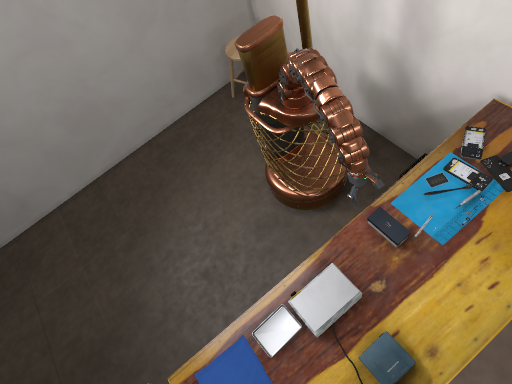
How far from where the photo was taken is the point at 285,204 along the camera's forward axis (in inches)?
89.97

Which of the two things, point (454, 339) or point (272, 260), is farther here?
point (272, 260)

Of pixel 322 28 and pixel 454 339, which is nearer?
pixel 454 339

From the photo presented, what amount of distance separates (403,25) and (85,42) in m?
1.94

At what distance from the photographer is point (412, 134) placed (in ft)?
7.01

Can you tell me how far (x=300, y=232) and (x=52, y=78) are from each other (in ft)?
6.35

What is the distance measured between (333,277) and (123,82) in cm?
215.5

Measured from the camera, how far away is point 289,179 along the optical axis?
219.4 cm

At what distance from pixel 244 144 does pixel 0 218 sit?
200.2 centimetres

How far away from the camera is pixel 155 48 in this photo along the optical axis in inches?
97.97

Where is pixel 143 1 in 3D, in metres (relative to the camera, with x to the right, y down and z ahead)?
(-0.758, -1.283, 2.236)

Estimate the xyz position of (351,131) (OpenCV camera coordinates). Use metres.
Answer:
(0.293, -0.185, 1.017)

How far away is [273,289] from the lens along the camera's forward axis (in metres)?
1.30

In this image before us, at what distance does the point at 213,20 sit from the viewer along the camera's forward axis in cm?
262.6

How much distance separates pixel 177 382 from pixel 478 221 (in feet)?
4.16

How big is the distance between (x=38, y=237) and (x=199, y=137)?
1556 millimetres

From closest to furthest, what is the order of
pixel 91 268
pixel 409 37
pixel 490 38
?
pixel 490 38
pixel 409 37
pixel 91 268

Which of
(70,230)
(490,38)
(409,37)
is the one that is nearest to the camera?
(490,38)

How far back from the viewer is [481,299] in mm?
1121

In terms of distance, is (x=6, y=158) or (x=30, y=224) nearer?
(x=6, y=158)

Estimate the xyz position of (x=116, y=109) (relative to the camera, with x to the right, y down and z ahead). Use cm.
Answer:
(-109.6, -64.8, 260.9)

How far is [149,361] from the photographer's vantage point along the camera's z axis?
2.03 metres

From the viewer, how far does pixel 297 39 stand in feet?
8.25
